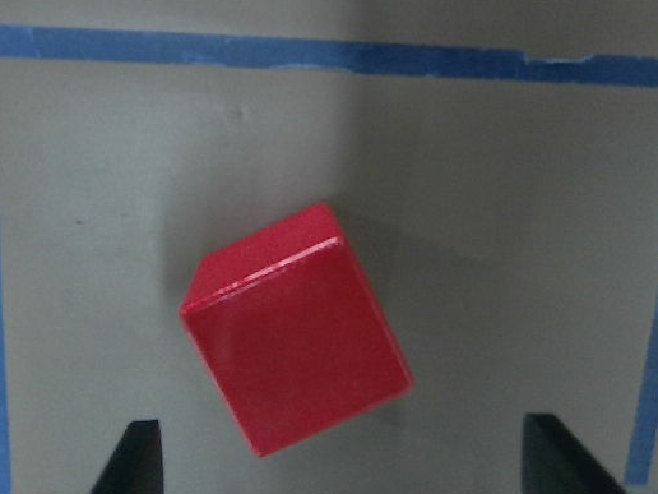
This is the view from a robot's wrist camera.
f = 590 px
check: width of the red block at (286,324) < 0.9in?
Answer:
no
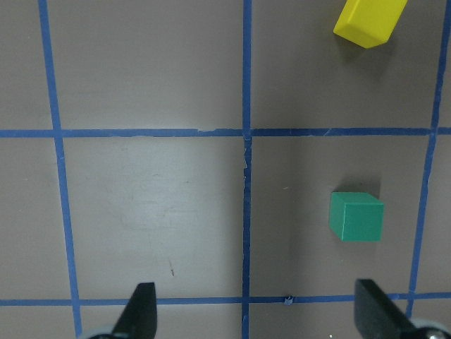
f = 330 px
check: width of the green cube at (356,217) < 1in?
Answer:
no
